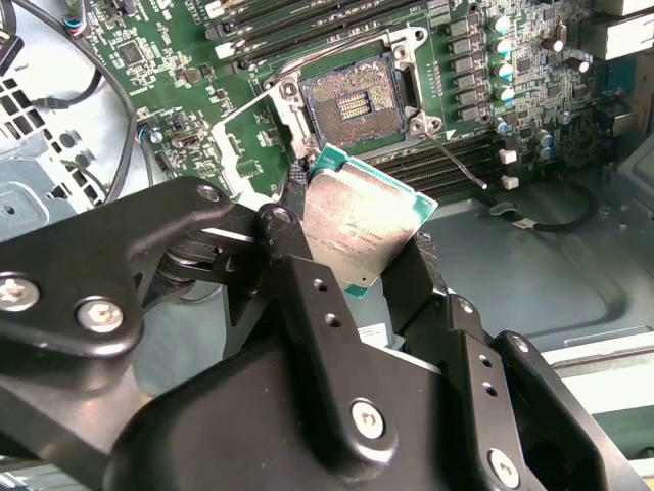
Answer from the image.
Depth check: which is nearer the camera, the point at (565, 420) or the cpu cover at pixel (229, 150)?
The point at (565, 420)
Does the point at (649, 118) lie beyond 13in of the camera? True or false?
False
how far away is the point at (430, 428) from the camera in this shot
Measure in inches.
3.0in
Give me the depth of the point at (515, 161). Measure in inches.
10.6in
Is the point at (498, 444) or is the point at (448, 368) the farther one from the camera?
The point at (448, 368)
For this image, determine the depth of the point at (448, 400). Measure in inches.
3.4in
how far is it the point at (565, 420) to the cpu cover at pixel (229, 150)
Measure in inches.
7.6in
